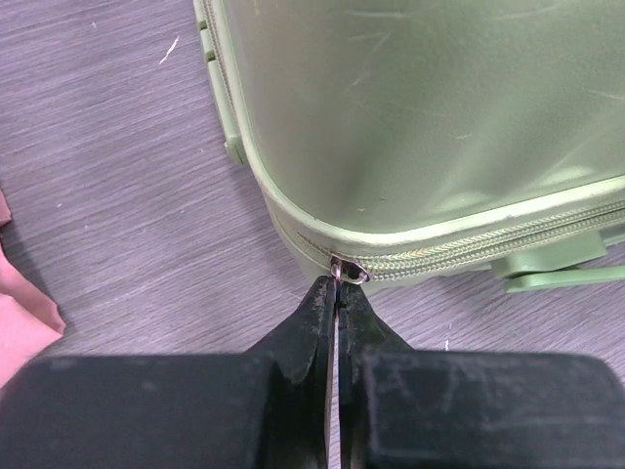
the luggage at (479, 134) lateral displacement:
0.04 meters right.
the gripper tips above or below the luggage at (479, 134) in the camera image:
Below.
